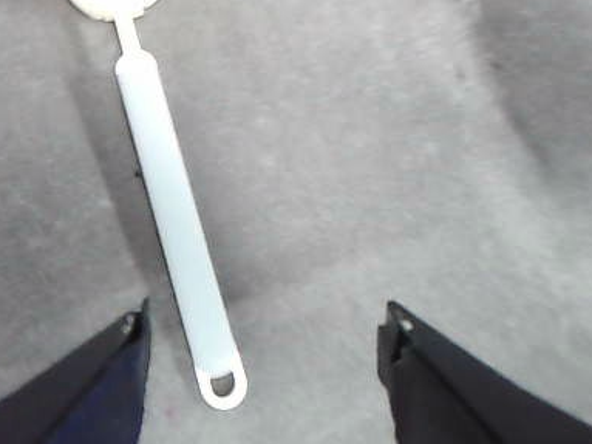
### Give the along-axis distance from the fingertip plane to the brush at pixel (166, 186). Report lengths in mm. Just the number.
175

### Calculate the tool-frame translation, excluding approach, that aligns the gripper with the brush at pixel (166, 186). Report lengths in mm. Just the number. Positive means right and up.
[-44, -37]

